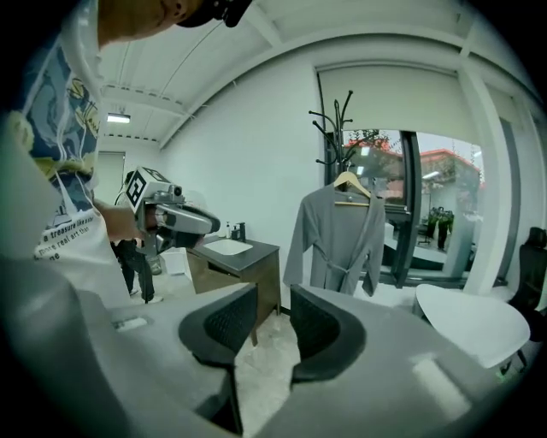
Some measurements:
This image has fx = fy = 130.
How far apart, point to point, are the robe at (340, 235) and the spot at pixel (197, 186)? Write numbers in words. One hundred ninety-three centimetres.
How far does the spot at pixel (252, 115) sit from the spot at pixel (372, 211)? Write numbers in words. One hundred thirty-six centimetres.
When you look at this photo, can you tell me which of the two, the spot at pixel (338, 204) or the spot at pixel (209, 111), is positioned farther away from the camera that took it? The spot at pixel (209, 111).
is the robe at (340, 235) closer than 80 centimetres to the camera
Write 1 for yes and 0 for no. 1
